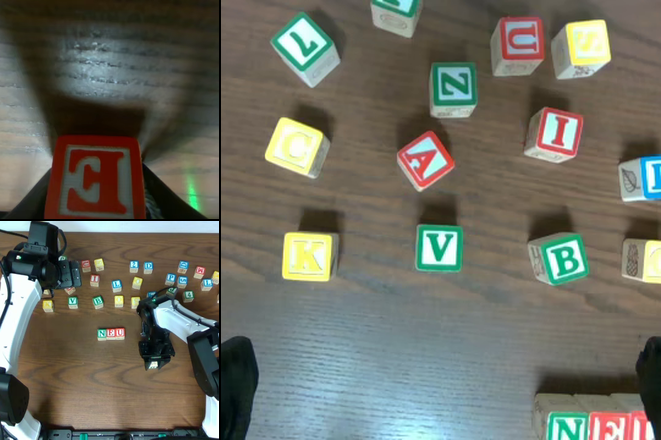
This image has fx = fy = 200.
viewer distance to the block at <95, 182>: 6.3cm.
